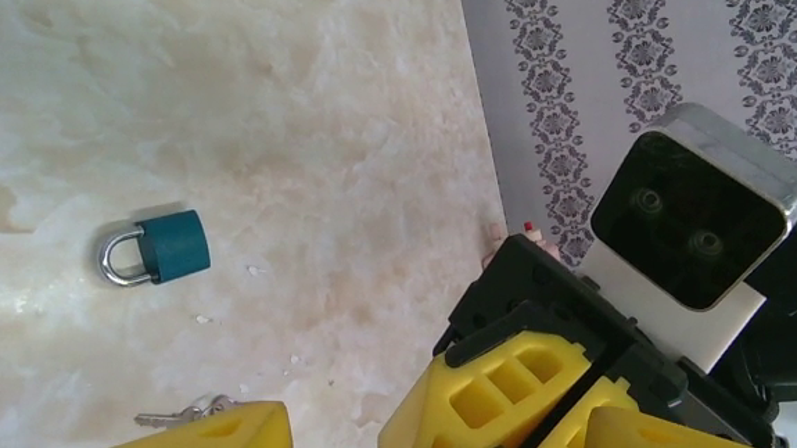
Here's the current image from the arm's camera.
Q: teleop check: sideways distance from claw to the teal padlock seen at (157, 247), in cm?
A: 15.7 cm left, approximately.
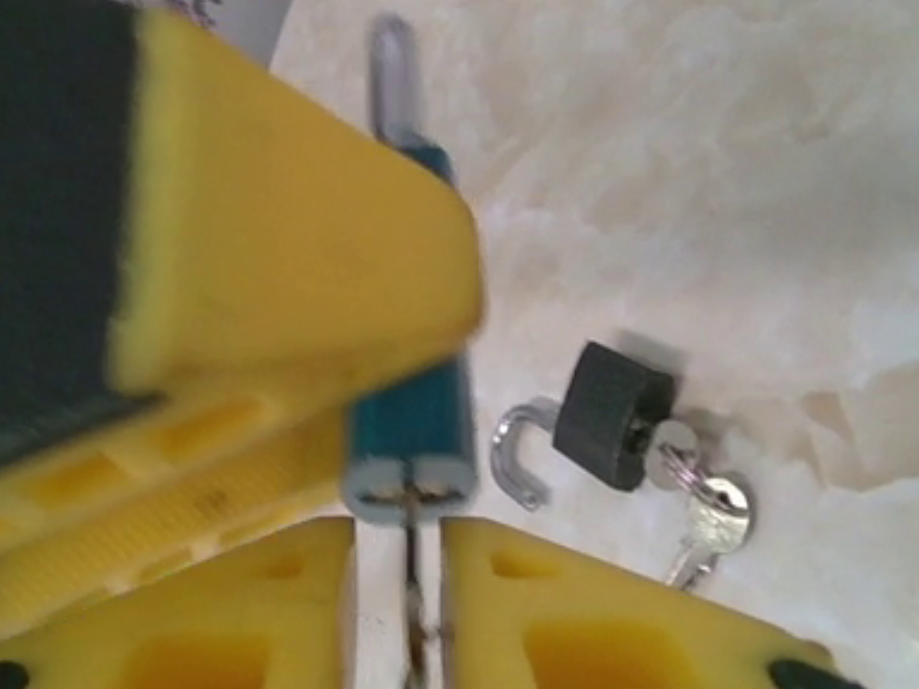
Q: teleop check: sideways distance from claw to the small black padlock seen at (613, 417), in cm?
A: 5.6 cm right, approximately.
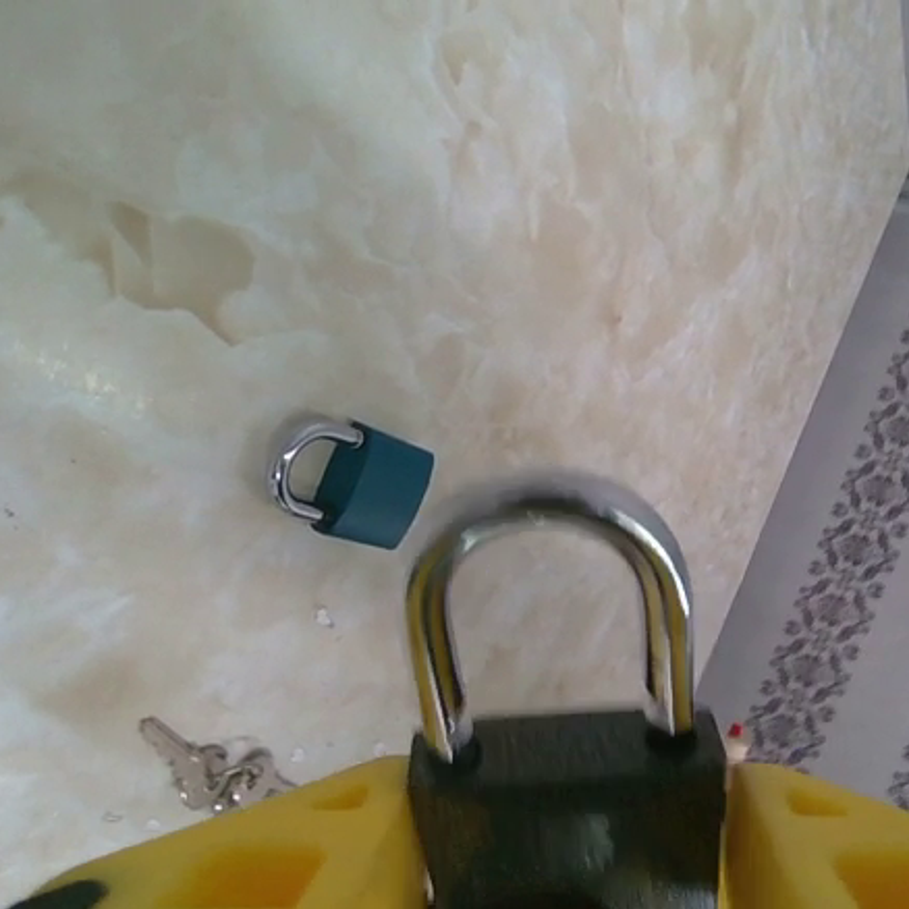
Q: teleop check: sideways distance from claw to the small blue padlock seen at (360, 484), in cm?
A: 6.8 cm left, approximately.
